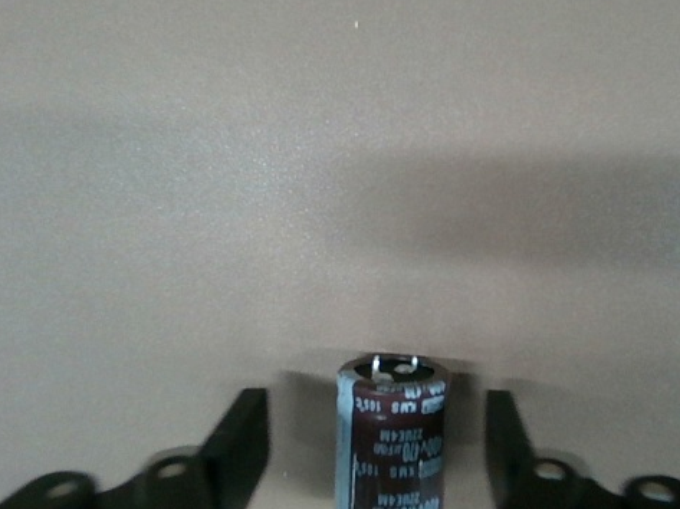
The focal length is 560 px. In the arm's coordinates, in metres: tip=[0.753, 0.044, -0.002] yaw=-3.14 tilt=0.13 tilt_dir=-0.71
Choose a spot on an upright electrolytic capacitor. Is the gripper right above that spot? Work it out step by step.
Upright electrolytic capacitor: at (393, 476)
Where the gripper would land: (375, 433)
Offset right in the picture ≈ 0.009 m
Offset up in the picture ≈ 0.000 m
Picture right, in the arm's axes = (cos(yaw), sin(yaw)) = (cos(-3.14), sin(-3.14)) = (-1.000, -0.002)
Picture up, in the arm's axes = (-sin(yaw), cos(yaw)) = (0.002, -1.000)
Move = offset right × picture right + offset up × picture up = 0.009 × (-1.000, -0.002) + 0.000 × (0.002, -1.000) = (-0.009, 0.000) m
Target = tip + move = (0.753, 0.044) + (-0.009, 0.000) = (0.744, 0.044) m
Length of the move = √((-0.009)² + 0.000²) = 0.009 m
Lined up (within 0.02 m)? 0.009 < 0.02, so yes
